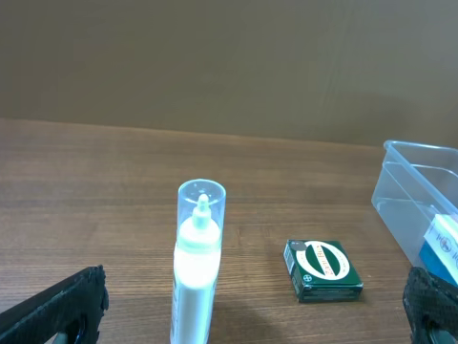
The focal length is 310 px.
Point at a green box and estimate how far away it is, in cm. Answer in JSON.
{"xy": [325, 278], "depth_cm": 30.1}
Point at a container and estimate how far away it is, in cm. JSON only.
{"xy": [454, 190], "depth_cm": 46.8}
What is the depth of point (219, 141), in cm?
58.9
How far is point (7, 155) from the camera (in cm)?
44.0
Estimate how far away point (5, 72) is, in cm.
50.5
